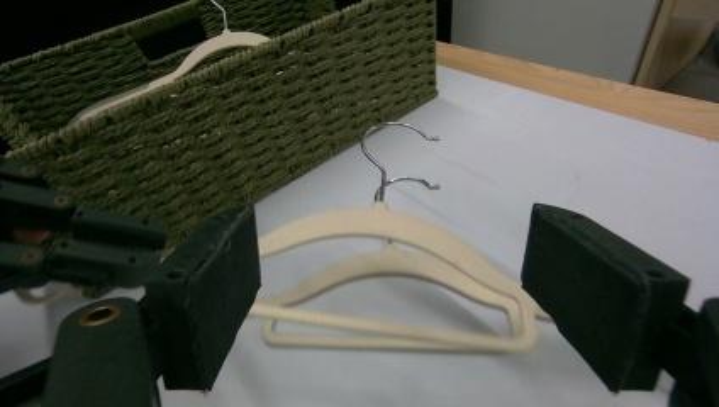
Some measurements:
Prompt: Would you say pixel (x=485, y=297) or pixel (x=457, y=151) is farther from the camera?
Response: pixel (x=457, y=151)

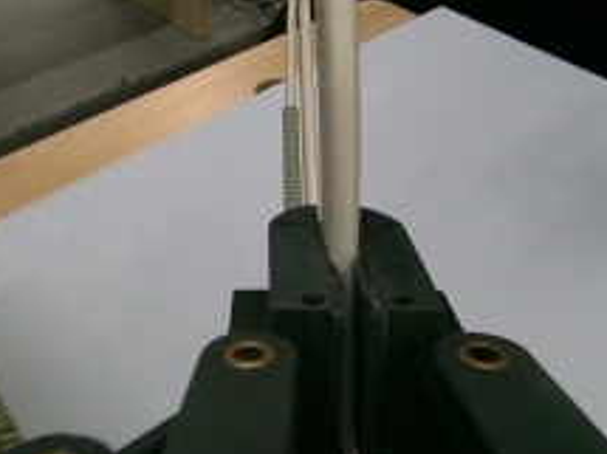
Prompt: Would you say pixel (x=139, y=252) or pixel (x=577, y=97) is farther from the camera?
Response: pixel (x=577, y=97)

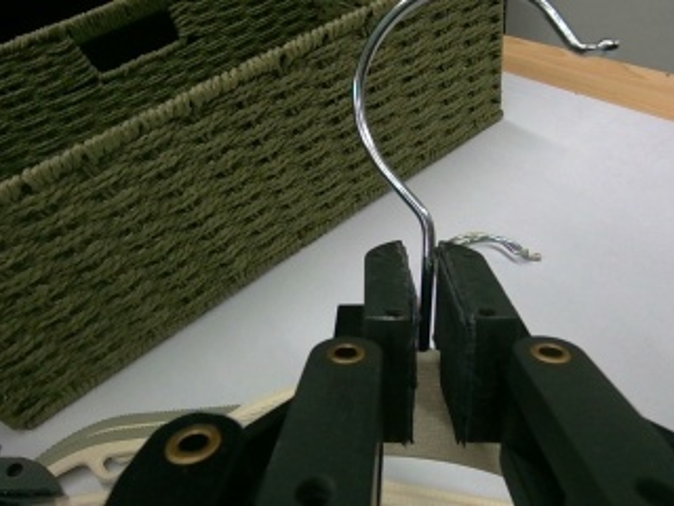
Prompt: Would you say pixel (x=386, y=334) or pixel (x=411, y=224) is farther from the camera?
Response: pixel (x=411, y=224)

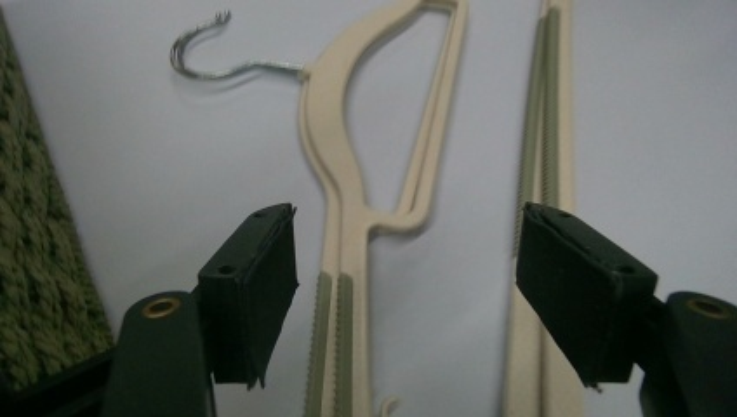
Prompt: Would you say pixel (x=458, y=233) or pixel (x=482, y=369) is farther from the camera?
Response: pixel (x=458, y=233)

